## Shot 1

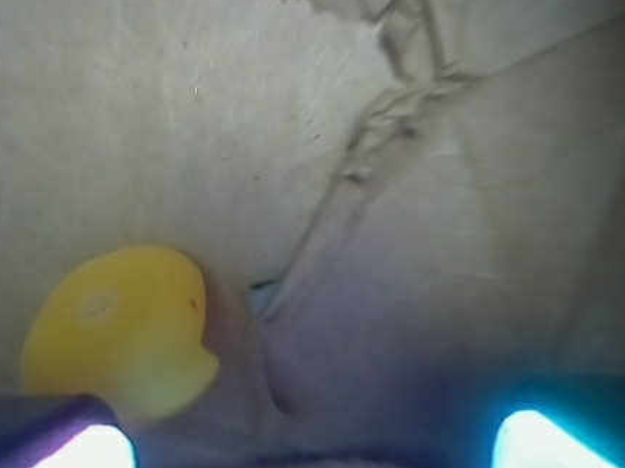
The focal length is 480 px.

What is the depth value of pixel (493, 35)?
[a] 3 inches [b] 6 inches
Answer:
a
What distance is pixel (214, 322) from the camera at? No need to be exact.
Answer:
4 inches
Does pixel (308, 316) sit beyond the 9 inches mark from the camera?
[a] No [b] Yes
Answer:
a
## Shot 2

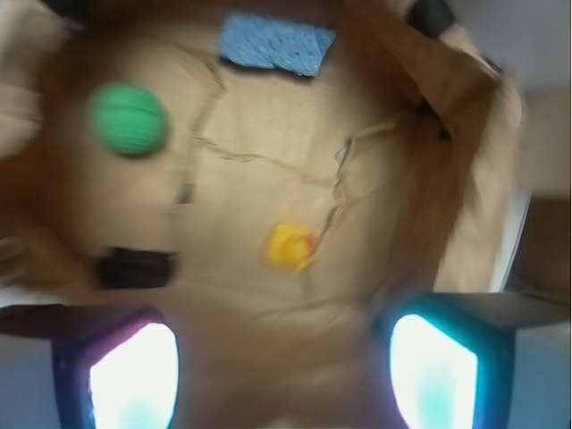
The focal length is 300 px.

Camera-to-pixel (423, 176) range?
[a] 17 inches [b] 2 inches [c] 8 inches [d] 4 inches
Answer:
c
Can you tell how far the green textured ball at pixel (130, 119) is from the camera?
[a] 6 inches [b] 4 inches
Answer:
a
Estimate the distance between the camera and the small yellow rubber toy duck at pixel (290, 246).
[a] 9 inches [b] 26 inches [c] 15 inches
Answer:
a
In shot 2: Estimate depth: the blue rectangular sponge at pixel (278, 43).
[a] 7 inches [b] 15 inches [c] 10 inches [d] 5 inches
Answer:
a
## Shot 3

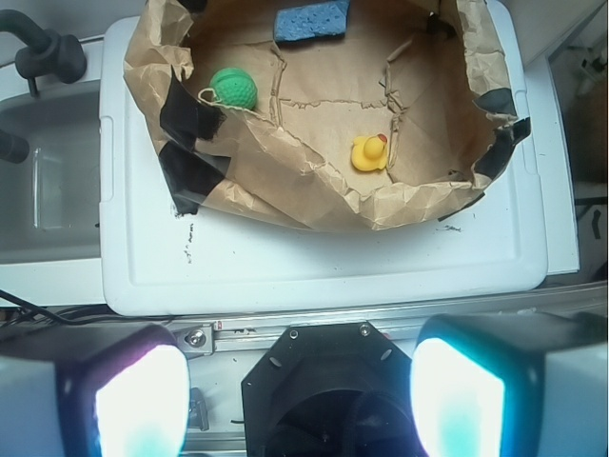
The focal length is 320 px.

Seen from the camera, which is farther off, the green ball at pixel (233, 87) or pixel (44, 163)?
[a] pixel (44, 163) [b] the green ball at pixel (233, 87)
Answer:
a
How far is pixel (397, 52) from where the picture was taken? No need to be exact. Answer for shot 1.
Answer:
3 inches
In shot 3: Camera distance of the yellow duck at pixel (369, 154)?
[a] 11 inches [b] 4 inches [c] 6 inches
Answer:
a
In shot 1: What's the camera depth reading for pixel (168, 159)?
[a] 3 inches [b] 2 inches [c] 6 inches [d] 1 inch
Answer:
a
